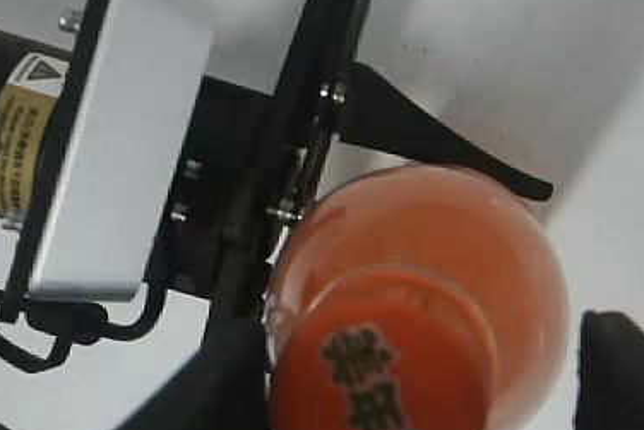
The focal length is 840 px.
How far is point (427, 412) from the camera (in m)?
0.109
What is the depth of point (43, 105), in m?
0.240
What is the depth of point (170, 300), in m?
0.359
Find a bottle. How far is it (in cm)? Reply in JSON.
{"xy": [418, 309], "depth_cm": 11.0}
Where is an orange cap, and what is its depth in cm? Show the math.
Position in the image: (381, 382)
Opposite edges: (278, 366), (487, 418)
Size in pixels = sqrt((487 - 278)^2 + (418 - 366)^2) = 215 px
Actual size: about 2.8 cm
Distance = focal length * actual size / size in pixels = 840 * 2.8 / 215 = 10.9 cm
